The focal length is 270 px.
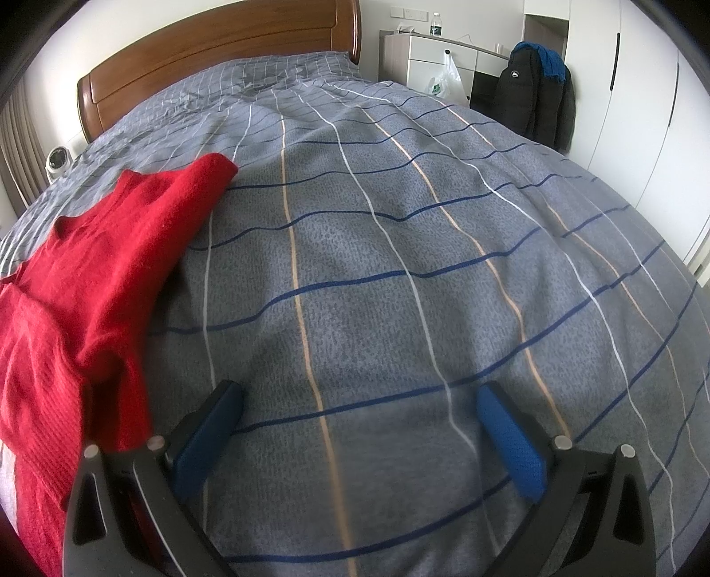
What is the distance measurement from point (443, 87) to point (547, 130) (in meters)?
0.680

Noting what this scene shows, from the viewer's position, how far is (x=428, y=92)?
1027 mm

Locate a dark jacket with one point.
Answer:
[536,97]

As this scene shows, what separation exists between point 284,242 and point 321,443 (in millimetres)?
94

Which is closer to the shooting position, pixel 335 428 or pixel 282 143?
pixel 335 428

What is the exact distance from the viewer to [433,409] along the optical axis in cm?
8.2

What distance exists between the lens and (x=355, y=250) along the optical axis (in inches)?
4.92

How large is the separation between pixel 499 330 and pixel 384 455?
69 millimetres

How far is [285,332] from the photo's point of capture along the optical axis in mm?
98

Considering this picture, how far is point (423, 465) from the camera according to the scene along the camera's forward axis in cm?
6.9

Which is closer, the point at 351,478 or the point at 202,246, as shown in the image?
the point at 351,478

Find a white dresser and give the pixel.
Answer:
(425, 57)

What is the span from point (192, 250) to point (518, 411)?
0.163m

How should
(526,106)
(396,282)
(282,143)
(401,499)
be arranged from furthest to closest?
(526,106)
(282,143)
(396,282)
(401,499)

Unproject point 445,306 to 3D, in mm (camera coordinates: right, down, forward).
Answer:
(36, 0, 108)

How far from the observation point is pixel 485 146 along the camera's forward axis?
8.00 inches

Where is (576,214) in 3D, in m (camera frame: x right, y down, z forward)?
(0.167, -0.069, 0.150)

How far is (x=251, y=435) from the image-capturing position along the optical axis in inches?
3.02

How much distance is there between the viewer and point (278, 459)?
73 mm
